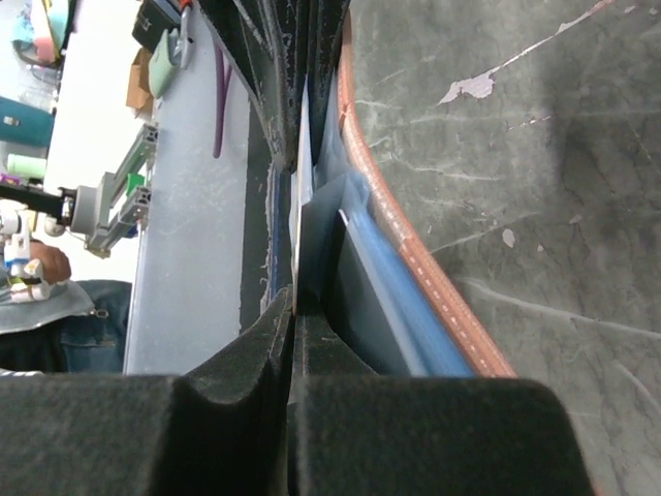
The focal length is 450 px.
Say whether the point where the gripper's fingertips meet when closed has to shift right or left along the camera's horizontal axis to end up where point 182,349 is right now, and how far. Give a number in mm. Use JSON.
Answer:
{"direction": "left", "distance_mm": 157}

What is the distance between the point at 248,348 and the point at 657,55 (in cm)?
17.4

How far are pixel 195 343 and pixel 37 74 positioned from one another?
2816 millimetres

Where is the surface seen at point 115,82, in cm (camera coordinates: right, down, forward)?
(-128.5, -98.8, 260.2)

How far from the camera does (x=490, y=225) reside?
0.679ft

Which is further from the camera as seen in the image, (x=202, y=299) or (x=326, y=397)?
(x=202, y=299)

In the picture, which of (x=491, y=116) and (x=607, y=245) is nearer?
(x=607, y=245)

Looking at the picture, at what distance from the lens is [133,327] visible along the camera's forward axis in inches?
28.07

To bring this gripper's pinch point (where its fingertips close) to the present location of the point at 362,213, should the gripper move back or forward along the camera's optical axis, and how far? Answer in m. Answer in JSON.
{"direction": "back", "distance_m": 0.039}

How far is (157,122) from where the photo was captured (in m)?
0.81

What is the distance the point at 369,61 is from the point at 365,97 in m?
0.03

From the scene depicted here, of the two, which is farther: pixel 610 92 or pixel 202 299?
pixel 202 299

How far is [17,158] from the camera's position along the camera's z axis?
89.53 inches

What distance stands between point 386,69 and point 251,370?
0.25 meters

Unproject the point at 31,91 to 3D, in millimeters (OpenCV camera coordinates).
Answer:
(-1719, -899, 2483)

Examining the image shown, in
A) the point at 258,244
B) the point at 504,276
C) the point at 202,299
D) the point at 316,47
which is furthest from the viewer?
the point at 202,299

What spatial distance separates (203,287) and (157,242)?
0.782ft

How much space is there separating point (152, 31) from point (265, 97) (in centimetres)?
76.7

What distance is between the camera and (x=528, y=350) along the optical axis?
183 millimetres

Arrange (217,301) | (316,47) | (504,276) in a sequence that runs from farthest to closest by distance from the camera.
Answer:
(217,301) > (504,276) > (316,47)

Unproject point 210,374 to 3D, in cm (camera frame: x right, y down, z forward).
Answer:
(-2.1, 2.2, 7.8)

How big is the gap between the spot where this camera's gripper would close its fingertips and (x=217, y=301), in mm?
310

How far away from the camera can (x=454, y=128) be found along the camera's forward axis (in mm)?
233

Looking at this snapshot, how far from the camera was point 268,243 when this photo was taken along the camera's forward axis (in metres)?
0.37

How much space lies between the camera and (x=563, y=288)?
0.576 ft

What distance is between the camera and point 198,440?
0.134 feet

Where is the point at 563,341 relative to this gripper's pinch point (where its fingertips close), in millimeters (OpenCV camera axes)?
(99, 17, 23)
